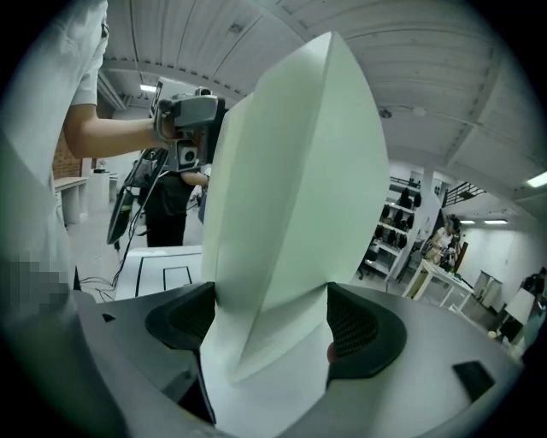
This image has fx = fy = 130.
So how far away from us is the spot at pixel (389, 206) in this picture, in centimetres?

Approx. 195.1 centimetres.

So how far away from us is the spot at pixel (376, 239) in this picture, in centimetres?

Approx. 217.8 centimetres.

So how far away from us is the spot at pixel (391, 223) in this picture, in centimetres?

Approx. 200.6 centimetres.

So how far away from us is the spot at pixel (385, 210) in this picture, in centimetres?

Approx. 200.8 centimetres.

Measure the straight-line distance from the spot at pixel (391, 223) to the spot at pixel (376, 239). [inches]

Approx. 17.2 inches.

